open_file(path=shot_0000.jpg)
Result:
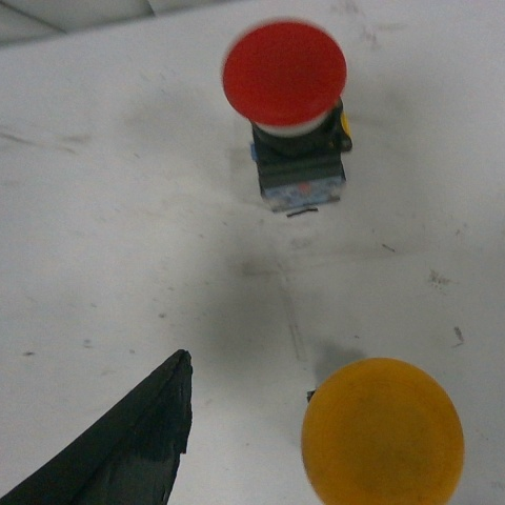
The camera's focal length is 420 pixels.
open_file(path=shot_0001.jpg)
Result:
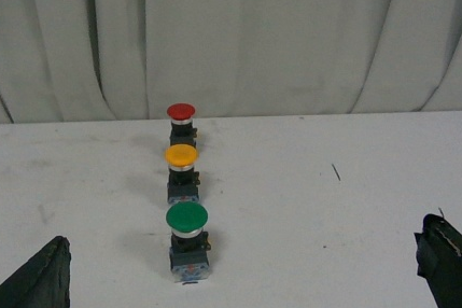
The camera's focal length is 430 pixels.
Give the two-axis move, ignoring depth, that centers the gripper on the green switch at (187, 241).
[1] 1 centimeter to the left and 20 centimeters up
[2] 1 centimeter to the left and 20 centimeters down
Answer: 2
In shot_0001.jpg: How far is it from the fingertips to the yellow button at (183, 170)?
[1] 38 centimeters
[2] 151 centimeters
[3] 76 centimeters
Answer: 1
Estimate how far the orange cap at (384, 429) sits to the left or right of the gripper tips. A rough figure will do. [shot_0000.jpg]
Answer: 1 centimeter to the right.
